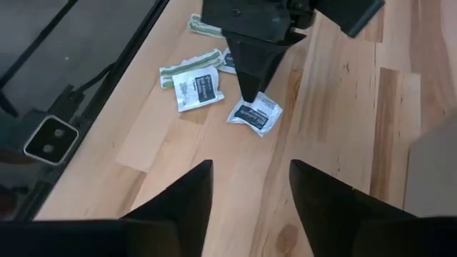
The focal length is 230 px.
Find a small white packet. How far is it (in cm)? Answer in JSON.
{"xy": [258, 114], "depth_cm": 26.3}
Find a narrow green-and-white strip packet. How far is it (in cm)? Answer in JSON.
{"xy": [210, 59], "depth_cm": 30.4}
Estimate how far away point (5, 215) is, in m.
0.238
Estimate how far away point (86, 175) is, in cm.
25.1
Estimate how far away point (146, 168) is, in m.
0.249
